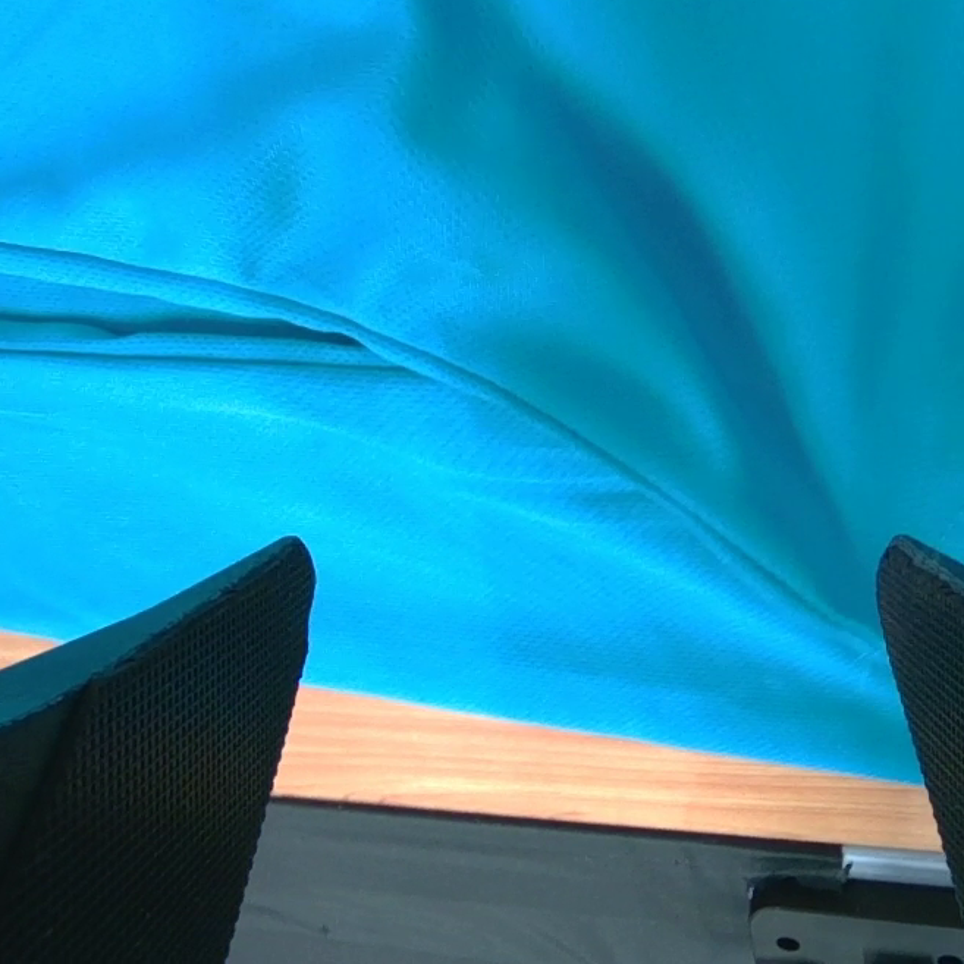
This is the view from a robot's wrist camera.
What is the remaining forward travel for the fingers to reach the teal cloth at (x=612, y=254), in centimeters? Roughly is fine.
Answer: Roughly 5 centimeters
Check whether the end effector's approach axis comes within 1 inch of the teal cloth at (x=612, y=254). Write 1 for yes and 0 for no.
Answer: 1
